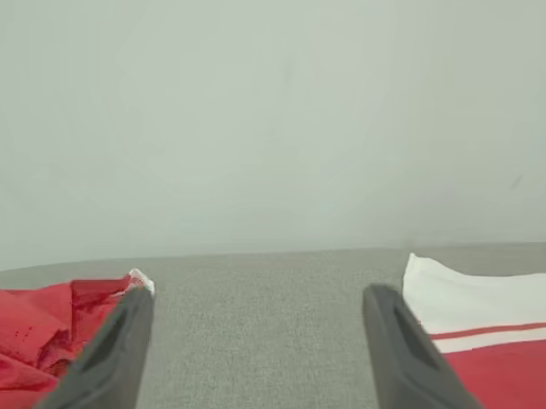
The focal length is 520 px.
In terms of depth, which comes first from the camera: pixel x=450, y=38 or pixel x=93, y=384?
Pixel x=93, y=384

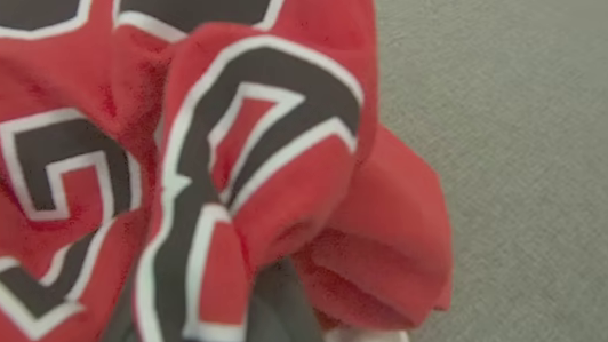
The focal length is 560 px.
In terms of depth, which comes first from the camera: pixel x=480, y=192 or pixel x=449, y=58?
Pixel x=480, y=192

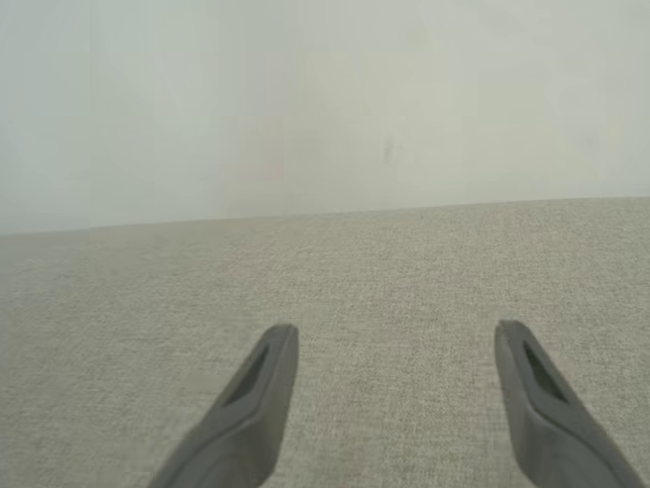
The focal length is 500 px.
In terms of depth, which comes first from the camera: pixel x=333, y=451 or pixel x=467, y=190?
Pixel x=333, y=451

